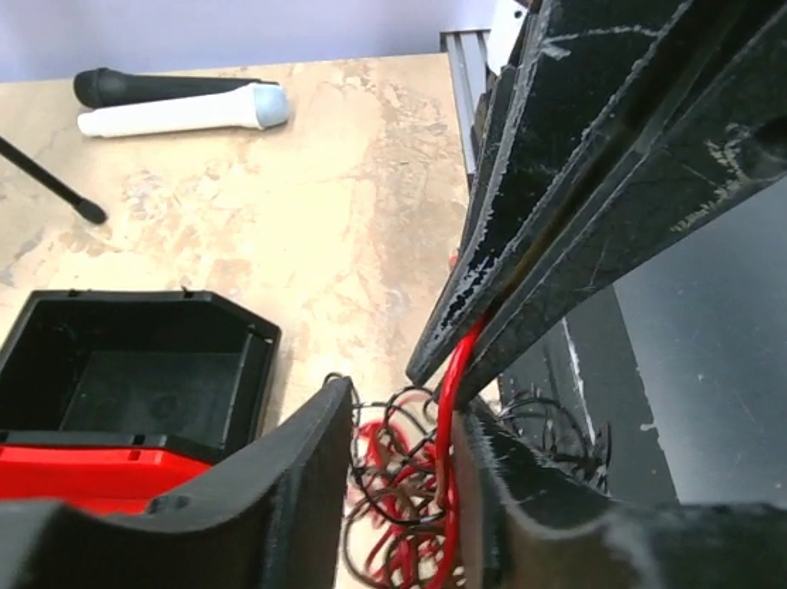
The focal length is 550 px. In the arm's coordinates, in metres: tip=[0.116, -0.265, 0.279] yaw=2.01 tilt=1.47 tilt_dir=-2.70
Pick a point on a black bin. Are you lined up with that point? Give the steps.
Black bin: at (164, 369)
Going straight down, the gripper lands at: (440, 571)
Offset right in the picture ≈ -0.227 m
Offset up in the picture ≈ 0.159 m
Picture right, in the arm's axes = (cos(yaw), sin(yaw)) = (cos(2.01), sin(2.01)) = (-0.425, 0.905)
Picture up, in the arm's axes = (-sin(yaw), cos(yaw)) = (-0.905, -0.425)
Move = offset right × picture right + offset up × picture up = -0.227 × (-0.425, 0.905) + 0.159 × (-0.905, -0.425) = (-0.047, -0.273) m
Goal = tip + move = (0.116, -0.265) + (-0.047, -0.273) = (0.069, -0.538) m
Length of the move = √((-0.047)² + (-0.273)²) = 0.277 m
Lined up (within 0.02 m)? 0.277 ≥ 0.02, so no
